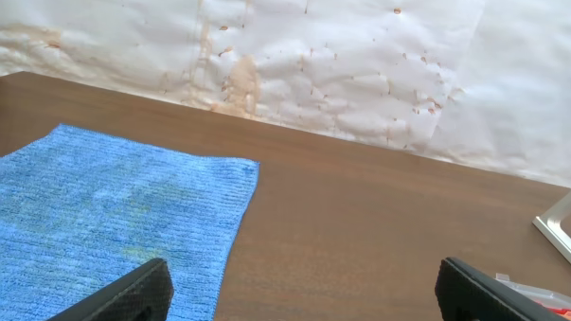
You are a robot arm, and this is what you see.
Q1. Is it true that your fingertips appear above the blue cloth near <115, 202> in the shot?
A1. No.

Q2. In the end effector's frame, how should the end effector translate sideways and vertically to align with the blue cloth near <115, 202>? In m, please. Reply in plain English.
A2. The in-plane displacement from the gripper axis to the blue cloth near <115, 202> amounts to 0.216 m left and 0.116 m down.

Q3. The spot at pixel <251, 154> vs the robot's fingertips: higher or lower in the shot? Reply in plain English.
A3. The spot at pixel <251, 154> is higher in the shot.

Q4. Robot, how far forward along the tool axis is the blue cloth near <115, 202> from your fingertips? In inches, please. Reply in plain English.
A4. The along-axis distance from the fingertips to the blue cloth near <115, 202> works out to 7.9 in.

